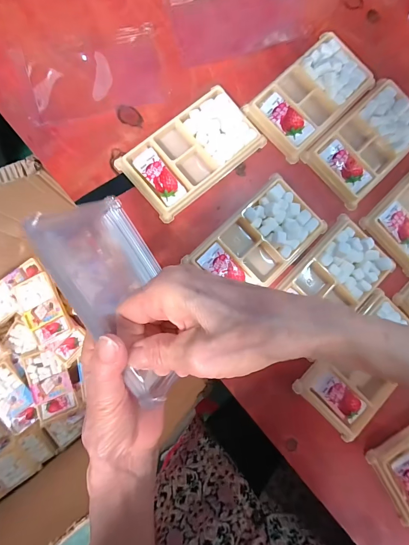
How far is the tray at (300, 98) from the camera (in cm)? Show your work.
Edge pixels: (266, 138), (355, 56)
Physical size: about 12.9 cm
Size in pixels = sqrt((355 - 266)^2 + (138 - 56)^2) = 121 px
Focal length: about 300 px
Depth = focal length * physical size / size in pixels = 300 * 12.9 / 121 = 32.0 cm
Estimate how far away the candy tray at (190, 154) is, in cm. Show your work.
Edge pixels: (141, 194), (242, 111)
Physical size: about 13.1 cm
Size in pixels = sqrt((242 - 141)^2 + (194 - 111)^2) = 131 px
Depth = focal length * physical size / size in pixels = 300 * 13.1 / 131 = 30.0 cm
